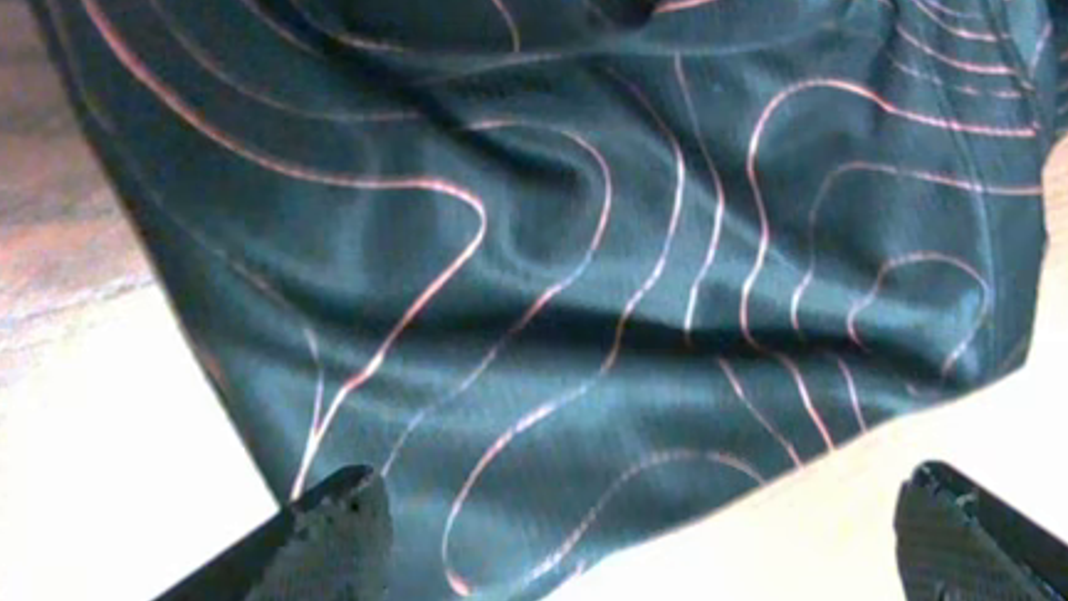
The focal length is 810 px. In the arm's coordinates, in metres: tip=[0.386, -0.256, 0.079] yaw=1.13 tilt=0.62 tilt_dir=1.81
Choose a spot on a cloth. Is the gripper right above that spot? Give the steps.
Cloth: at (587, 70)
Going straight down, the gripper lands at: (473, 372)
Gap right in the picture ≈ 0.025 m
Gap up in the picture ≈ 0.058 m
Picture right, in the arm's axes = (cos(yaw), sin(yaw)) = (cos(1.13), sin(1.13)) = (0.427, 0.904)
Picture up, in the arm's axes = (-sin(yaw), cos(yaw)) = (-0.904, 0.427)
Move = gap right · picture right + gap up · picture up = 0.025 · (0.427, 0.904) + 0.058 · (-0.904, 0.427) = (-0.042, 0.047) m
Goal = tip + move = (0.386, -0.256) + (-0.042, 0.047) = (0.344, -0.209) m
Length of the move = √((-0.042)² + 0.047²) = 0.063 m
Lined up (within 0.02 m)? 0.063 ≥ 0.02, so no
